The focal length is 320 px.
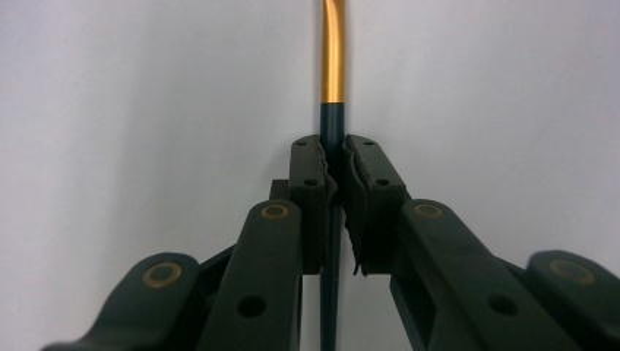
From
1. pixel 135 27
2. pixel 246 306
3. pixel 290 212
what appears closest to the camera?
pixel 246 306

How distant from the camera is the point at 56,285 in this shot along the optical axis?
11.9 cm

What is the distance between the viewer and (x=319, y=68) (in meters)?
0.103

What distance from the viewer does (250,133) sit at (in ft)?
0.353

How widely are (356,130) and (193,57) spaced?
0.189 feet

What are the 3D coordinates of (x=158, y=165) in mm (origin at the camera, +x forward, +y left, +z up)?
(110, 53, 3)

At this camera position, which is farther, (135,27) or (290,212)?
(135,27)

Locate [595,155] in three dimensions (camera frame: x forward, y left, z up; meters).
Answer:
(0.108, -0.098, 0.007)

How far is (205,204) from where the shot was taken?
0.370 feet

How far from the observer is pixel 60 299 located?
0.120 meters

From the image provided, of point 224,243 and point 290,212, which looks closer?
point 290,212

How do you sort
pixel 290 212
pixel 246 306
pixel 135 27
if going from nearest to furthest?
pixel 246 306 < pixel 290 212 < pixel 135 27

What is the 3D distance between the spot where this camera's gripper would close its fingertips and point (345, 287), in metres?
0.039

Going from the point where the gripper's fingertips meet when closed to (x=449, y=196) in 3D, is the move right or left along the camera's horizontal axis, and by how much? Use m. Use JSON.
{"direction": "right", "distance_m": 0.039}

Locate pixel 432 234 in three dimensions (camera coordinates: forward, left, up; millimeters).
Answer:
(64, -25, -12)

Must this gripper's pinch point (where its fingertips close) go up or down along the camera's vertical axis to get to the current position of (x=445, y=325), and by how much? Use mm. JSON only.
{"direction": "down", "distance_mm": 24}

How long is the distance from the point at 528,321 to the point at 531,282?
1.7 centimetres

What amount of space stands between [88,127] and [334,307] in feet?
0.349

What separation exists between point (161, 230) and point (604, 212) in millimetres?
159

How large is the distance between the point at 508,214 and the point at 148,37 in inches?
5.36

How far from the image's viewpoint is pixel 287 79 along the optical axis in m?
0.104

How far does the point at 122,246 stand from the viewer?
11.6 centimetres

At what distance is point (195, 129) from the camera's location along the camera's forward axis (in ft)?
0.352

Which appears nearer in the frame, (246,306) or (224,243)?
(246,306)

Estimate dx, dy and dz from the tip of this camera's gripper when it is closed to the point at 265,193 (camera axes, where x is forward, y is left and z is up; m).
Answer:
(0.000, 0.026, -0.004)

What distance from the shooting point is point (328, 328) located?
0.121 meters

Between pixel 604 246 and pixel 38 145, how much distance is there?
204 millimetres
